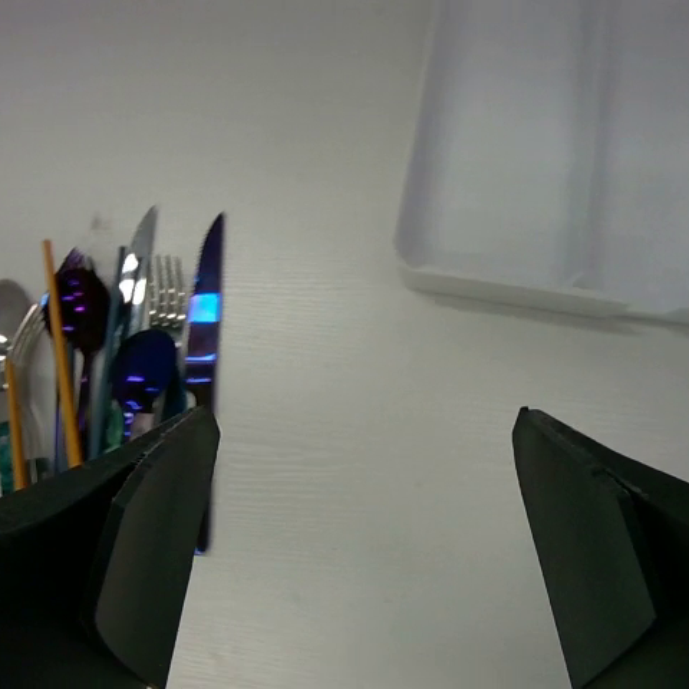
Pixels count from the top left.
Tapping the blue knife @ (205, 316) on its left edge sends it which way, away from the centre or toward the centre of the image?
toward the centre
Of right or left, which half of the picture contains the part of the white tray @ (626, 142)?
right
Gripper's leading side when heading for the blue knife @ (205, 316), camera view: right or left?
left
